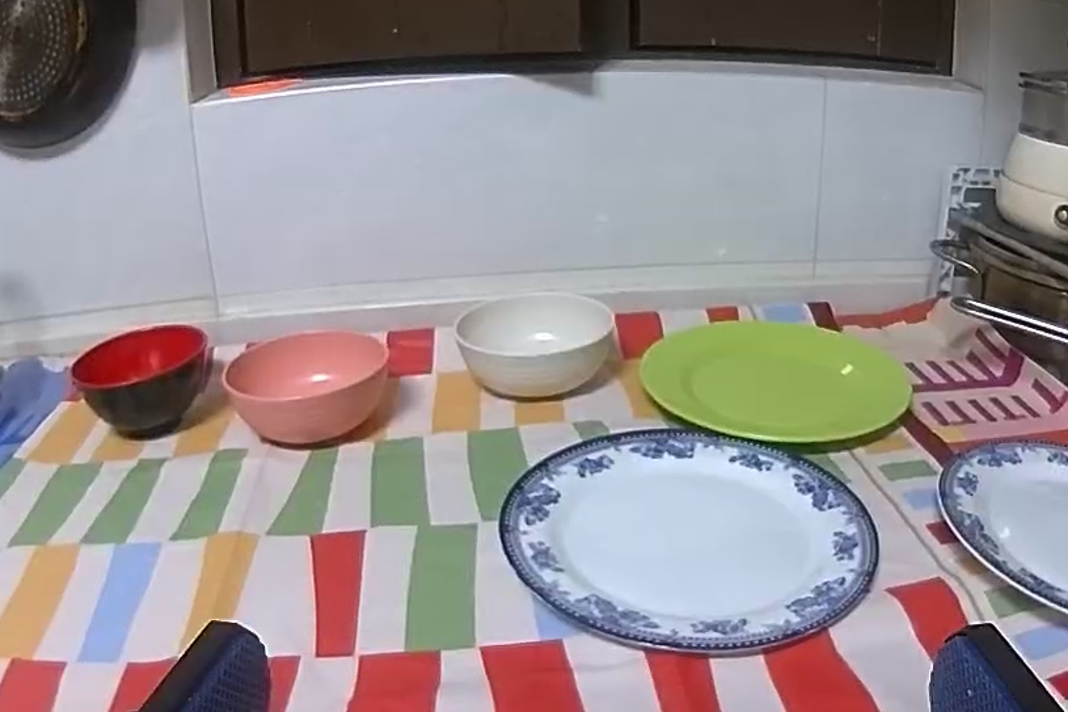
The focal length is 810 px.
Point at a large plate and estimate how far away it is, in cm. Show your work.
Position in the image: (679, 540)
Endpoints: (502, 514), (875, 567)
Span in the image = √((875 - 502)² + (567 - 514)²) = 377 px
Actual span ≈ 19.7 cm
Depth = focal length × actual span / span in the image = 810 × 19.7 / 377 = 42.3 cm
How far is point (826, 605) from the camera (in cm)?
36.2
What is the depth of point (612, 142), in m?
0.641
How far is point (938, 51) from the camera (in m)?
0.698
